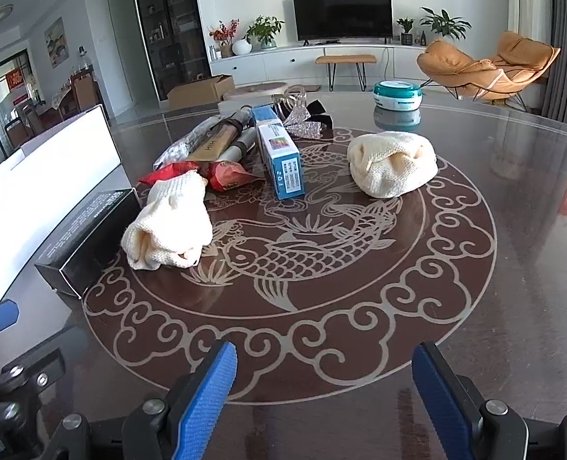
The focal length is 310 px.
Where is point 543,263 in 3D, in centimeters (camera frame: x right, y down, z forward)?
(17.7, 1.7, 15.3)

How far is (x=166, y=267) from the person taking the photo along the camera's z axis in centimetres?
21.1

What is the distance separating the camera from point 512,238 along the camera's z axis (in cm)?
17.6

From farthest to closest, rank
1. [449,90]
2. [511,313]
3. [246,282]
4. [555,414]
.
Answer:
[449,90] → [246,282] → [511,313] → [555,414]

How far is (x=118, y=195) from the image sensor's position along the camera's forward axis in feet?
0.807

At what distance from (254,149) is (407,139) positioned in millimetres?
194

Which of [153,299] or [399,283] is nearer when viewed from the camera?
[399,283]

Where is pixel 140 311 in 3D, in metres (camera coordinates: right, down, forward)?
(-0.097, 0.051, 0.183)

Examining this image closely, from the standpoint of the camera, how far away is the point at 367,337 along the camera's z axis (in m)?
0.143

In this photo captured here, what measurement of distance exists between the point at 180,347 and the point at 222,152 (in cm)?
19.4

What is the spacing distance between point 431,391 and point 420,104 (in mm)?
463

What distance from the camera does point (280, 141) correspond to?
24.3cm

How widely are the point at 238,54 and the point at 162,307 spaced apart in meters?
3.118

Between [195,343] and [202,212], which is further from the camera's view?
[202,212]

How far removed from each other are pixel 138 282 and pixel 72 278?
0.057m

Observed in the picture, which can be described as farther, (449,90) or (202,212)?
(449,90)

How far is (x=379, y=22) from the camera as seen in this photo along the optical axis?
85.37 inches

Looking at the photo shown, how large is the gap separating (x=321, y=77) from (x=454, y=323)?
2804 mm

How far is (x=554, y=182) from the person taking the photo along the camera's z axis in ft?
0.738

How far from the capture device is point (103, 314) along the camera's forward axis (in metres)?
0.186

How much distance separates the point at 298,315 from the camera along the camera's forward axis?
16.1 cm

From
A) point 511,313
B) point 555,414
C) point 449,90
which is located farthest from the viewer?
point 449,90

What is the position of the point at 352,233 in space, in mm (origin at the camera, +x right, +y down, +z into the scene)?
(47, 2, 206)
